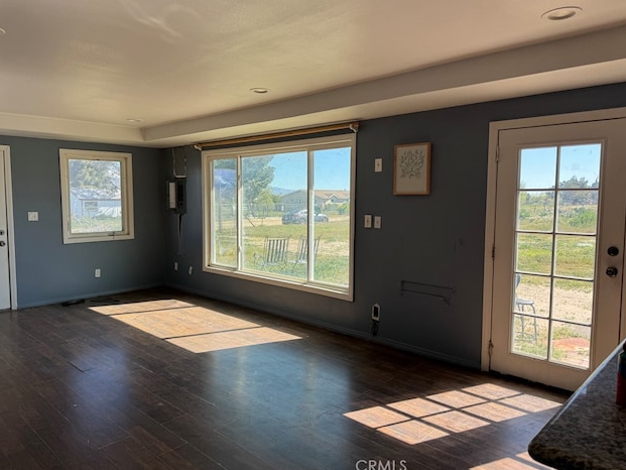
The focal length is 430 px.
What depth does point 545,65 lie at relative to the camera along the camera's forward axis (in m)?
2.57

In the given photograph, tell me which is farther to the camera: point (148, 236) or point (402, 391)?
point (148, 236)

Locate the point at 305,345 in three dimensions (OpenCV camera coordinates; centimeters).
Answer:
(-7, 104, 408)

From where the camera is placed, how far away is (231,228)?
5.82 meters

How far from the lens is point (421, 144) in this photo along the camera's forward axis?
3.74m

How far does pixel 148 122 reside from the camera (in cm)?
536

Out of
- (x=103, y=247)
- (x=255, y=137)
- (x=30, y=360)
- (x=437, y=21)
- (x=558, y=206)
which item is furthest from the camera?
(x=103, y=247)

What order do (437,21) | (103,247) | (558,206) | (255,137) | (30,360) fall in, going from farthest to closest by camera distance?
1. (103,247)
2. (255,137)
3. (30,360)
4. (558,206)
5. (437,21)

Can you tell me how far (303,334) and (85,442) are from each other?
2.31 meters

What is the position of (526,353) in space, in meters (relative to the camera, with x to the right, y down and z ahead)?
(1.61, 0.89, 3.28)

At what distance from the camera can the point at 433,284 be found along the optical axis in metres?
3.77

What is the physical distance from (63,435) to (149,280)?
14.1ft

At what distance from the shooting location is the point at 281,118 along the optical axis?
4.13 meters

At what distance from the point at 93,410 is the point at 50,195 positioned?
3753 mm

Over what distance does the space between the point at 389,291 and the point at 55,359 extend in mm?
3011

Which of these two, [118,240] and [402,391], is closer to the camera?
[402,391]

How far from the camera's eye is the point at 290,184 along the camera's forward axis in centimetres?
504

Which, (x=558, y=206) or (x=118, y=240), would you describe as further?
(x=118, y=240)

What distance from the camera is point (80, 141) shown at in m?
5.75

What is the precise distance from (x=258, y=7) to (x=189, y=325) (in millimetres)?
3545

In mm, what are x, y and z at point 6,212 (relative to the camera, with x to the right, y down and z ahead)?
(-3729, -277, 5214)

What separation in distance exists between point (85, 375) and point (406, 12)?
3.38 metres

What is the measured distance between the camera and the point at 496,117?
10.9 feet
